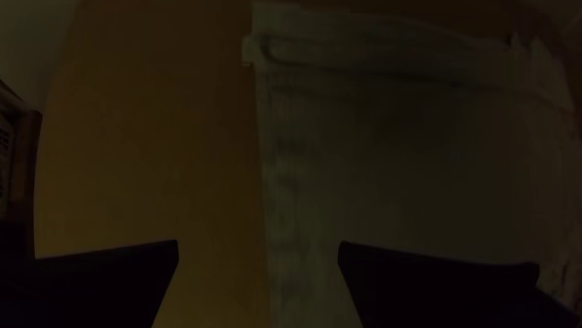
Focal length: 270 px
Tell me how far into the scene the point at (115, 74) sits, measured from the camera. 10.7 in
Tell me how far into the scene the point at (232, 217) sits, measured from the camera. 9.3 in
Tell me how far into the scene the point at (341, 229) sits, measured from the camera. 9.3 in
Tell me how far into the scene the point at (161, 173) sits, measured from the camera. 9.5 in
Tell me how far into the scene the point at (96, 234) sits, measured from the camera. 8.6 in
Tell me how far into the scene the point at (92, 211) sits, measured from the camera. 8.8 in
